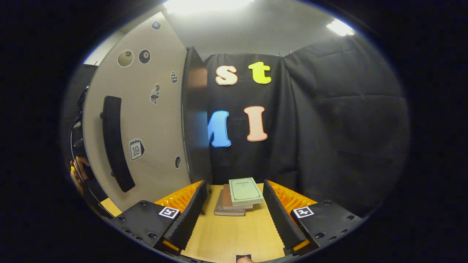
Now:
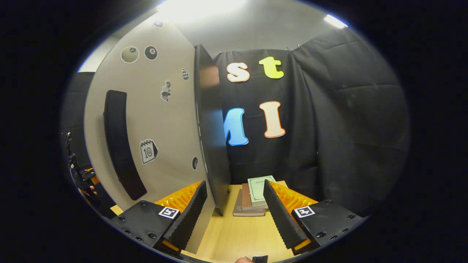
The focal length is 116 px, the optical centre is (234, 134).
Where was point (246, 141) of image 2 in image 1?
[229, 143]
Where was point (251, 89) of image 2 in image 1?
[237, 93]
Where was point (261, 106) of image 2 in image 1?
[245, 110]
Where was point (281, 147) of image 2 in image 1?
[263, 151]
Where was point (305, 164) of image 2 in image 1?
[286, 168]
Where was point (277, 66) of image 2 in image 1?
[265, 72]
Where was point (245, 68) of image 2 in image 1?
[234, 71]
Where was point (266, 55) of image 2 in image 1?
[257, 60]
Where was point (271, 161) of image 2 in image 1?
[252, 164]
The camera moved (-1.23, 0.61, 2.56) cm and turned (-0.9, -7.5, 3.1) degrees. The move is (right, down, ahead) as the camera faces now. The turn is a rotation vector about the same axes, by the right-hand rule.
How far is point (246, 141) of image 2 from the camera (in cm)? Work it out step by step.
In image 1: (229, 143)
Lens distortion: small
With the camera's turn undone = (229, 143) rotated by (0.9, 7.5, -3.1) degrees = (245, 141)
Parallax in x = 245 - 246 = -1 px, too small to triangulate
Depth by eye ≈ 83.9 cm
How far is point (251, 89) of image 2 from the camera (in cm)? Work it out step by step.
In image 1: (237, 93)
Lens distortion: too large to triangulate
Depth by eye ≈ 82.8 cm
